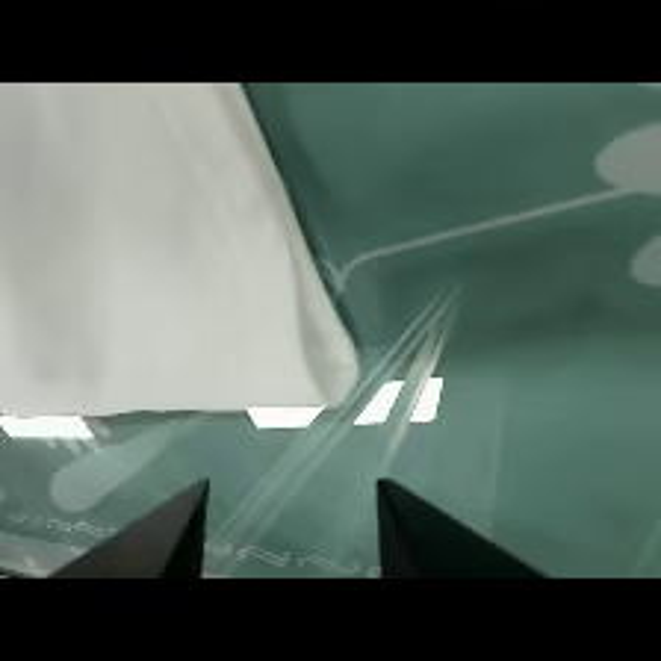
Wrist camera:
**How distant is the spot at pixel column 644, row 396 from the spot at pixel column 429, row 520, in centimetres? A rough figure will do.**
6 centimetres

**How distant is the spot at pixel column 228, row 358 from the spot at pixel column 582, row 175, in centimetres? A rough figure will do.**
13 centimetres

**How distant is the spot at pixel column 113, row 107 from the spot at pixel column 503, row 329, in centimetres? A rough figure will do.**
12 centimetres

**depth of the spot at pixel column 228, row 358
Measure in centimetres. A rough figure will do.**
23 centimetres

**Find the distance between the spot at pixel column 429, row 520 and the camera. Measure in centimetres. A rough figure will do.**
16 centimetres

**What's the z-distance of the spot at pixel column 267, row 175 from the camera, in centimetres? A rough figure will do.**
18 centimetres

